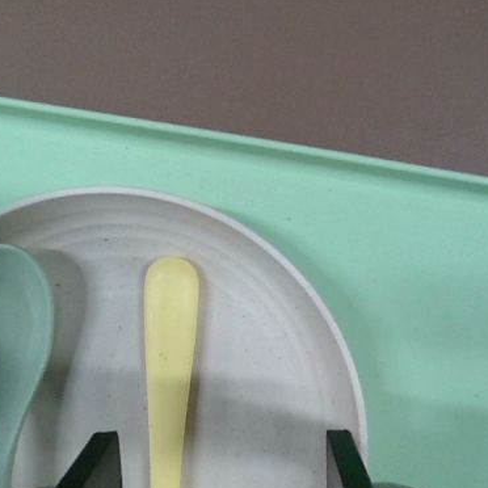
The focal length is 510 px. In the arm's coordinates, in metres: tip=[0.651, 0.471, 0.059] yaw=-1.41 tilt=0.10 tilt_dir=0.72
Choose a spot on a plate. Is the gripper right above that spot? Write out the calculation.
Plate: pixel (266, 331)
Going straight down, the gripper lands at: (236, 404)
Gap right in the image ≈ 0.014 m
Gap up in the image ≈ 0.031 m
Image right, in the arm's axes = (cos(yaw), sin(yaw)) = (cos(-1.41), sin(-1.41)) = (0.160, -0.987)
Image up, in the arm's axes = (-sin(yaw), cos(yaw)) = (0.987, 0.160)
Move = gap right × image right + gap up × image up = 0.014 × (0.160, -0.987) + 0.031 × (0.987, 0.160) = (0.033, -0.009) m
Goal = tip + move = (0.651, 0.471) + (0.033, -0.009) = (0.684, 0.462) m
Distance to move = √(0.033² + (-0.009)²) = 0.034 m
Lined up (within 0.02 m)? 0.034 ≥ 0.02, so no
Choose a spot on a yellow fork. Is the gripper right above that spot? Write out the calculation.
Yellow fork: pixel (169, 383)
Going straight down, the gripper lands at: (236, 404)
Gap right in the image ≈ -0.026 m
Gap up in the image ≈ 0.011 m
Image right, in the arm's axes = (cos(yaw), sin(yaw)) = (cos(-1.41), sin(-1.41)) = (0.160, -0.987)
Image up, in the arm's axes = (-sin(yaw), cos(yaw)) = (0.987, 0.160)
Move = gap right × image right + gap up × image up = -0.026 × (0.160, -0.987) + 0.011 × (0.987, 0.160) = (0.007, 0.027) m
Goal = tip + move = (0.651, 0.471) + (0.007, 0.027) = (0.658, 0.498) m
Distance to move = √(0.007² + 0.027²) = 0.028 m
Lined up (within 0.02 m)? 0.028 ≥ 0.02, so no
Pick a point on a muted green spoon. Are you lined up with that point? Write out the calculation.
Muted green spoon: pixel (4, 331)
Going straight down, the gripper lands at: (236, 404)
Gap right in the image ≈ -0.091 m
Gap up in the image ≈ 0.033 m
Image right, in the arm's axes = (cos(yaw), sin(yaw)) = (cos(-1.41), sin(-1.41)) = (0.160, -0.987)
Image up, in the arm's axes = (-sin(yaw), cos(yaw)) = (0.987, 0.160)
Move = gap right × image right + gap up × image up = -0.091 × (0.160, -0.987) + 0.033 × (0.987, 0.160) = (0.018, 0.095) m
Goal = tip + move = (0.651, 0.471) + (0.018, 0.095) = (0.669, 0.566) m
Distance to move = √(0.018² + 0.095²) = 0.097 m
Lined up (within 0.02 m)? 0.097 ≥ 0.02, so no
